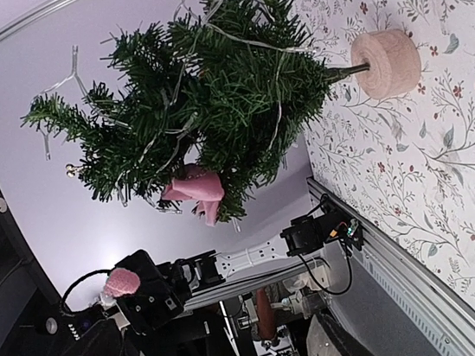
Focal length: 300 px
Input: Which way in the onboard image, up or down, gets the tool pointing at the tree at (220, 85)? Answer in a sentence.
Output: Move the hand up.
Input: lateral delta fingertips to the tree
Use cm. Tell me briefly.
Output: 0.7 centimetres to the right, more or less.
